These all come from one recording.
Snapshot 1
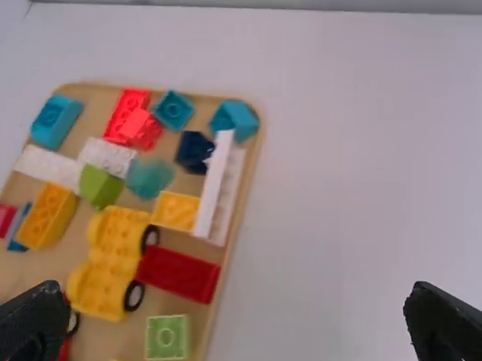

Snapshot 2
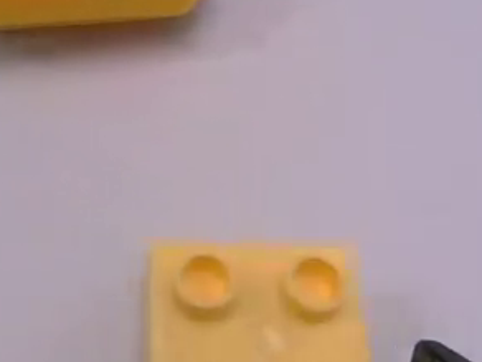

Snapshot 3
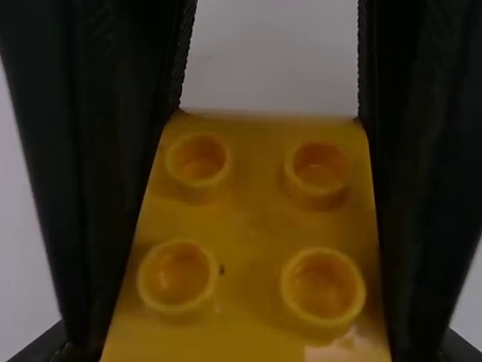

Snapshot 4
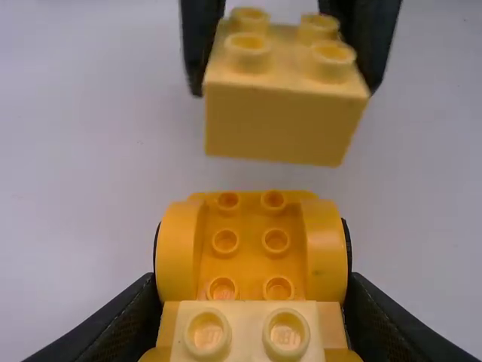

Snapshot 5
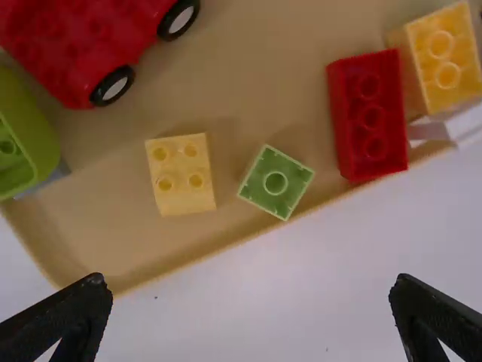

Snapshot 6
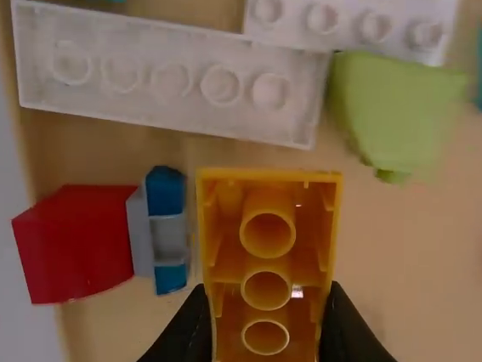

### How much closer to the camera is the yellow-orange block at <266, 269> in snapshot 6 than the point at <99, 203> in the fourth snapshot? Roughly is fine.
5 cm.

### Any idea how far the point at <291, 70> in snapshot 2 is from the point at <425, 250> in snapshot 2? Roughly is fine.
5 cm.

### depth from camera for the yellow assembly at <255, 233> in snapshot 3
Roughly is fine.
6 cm.

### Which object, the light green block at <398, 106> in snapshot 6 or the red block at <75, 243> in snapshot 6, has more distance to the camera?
The red block.

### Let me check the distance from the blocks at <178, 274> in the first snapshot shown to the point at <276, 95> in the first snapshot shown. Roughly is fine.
20 cm.

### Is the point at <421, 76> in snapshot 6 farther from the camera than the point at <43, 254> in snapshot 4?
No.

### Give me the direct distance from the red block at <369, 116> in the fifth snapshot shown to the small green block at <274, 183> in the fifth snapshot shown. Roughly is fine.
6 cm.

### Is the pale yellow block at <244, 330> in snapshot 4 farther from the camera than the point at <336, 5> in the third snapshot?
No.

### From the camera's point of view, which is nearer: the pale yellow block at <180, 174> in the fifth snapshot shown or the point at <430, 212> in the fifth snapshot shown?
The pale yellow block at <180, 174> in the fifth snapshot shown.

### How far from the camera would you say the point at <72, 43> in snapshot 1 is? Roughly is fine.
45 cm.

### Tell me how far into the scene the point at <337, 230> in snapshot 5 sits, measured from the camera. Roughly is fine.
20 cm.

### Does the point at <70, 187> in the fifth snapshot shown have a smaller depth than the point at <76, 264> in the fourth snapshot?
No.

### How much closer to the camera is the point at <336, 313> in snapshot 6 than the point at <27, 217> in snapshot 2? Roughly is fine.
5 cm.

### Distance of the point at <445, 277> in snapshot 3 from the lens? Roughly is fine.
4 cm.

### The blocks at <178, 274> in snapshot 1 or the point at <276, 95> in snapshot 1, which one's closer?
The blocks at <178, 274> in snapshot 1.

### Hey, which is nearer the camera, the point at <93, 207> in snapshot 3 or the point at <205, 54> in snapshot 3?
The point at <93, 207> in snapshot 3.

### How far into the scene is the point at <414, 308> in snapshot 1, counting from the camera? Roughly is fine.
9 cm.

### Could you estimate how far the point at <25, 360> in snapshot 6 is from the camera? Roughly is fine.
17 cm.

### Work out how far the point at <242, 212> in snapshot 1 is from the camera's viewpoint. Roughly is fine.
32 cm.

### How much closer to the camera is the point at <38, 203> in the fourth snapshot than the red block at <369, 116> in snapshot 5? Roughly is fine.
2 cm.

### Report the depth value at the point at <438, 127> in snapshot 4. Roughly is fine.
16 cm.

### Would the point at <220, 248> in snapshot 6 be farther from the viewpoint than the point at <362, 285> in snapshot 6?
No.

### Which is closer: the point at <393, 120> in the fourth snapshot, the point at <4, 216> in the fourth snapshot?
The point at <4, 216> in the fourth snapshot.

